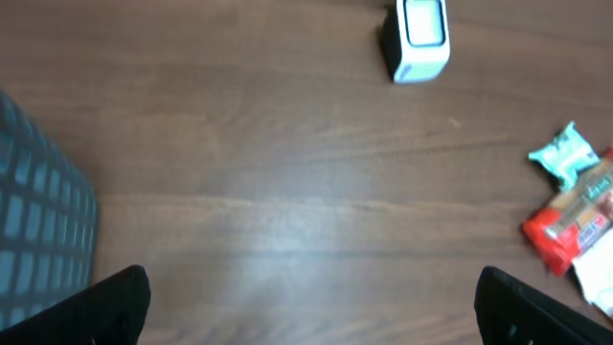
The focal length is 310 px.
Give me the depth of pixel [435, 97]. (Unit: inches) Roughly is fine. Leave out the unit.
22

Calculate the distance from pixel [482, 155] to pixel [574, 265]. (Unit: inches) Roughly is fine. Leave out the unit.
8

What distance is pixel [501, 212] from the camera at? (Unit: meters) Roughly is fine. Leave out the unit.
0.50

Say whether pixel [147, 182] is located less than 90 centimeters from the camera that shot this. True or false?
true

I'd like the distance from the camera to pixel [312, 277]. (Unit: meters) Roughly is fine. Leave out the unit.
0.41

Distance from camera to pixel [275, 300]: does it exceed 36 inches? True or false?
false

